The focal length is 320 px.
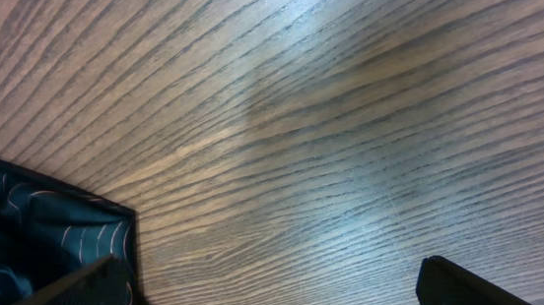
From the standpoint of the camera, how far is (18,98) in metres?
0.199

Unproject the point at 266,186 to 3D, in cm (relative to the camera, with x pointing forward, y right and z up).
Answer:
(18.6, -0.3, -2.0)

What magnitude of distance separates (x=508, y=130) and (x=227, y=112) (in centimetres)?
13.6

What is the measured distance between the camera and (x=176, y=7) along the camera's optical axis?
0.157 meters

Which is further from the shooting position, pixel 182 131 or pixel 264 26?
pixel 182 131

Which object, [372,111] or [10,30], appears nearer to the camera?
[372,111]

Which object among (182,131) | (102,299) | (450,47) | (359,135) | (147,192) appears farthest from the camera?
(147,192)

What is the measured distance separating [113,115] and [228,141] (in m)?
0.072

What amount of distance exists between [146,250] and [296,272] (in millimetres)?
108

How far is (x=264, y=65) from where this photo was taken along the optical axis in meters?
0.159

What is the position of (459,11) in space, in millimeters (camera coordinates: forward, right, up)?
(133, 79, 59)

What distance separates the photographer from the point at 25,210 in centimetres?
21.6

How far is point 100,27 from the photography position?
0.169 m

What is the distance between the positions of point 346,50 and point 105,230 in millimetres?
184

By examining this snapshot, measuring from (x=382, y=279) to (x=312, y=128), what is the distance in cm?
10.5

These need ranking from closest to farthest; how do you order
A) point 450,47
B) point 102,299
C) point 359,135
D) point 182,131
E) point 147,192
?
1. point 102,299
2. point 450,47
3. point 359,135
4. point 182,131
5. point 147,192

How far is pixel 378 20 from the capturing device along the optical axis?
0.461 feet

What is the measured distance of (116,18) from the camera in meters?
0.166

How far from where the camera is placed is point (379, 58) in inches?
5.77

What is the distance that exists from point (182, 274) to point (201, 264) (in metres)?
0.021

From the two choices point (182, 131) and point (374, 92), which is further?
point (182, 131)

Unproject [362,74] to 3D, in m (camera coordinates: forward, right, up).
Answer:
(0.151, 0.043, 0.037)

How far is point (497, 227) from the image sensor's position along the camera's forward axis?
166mm
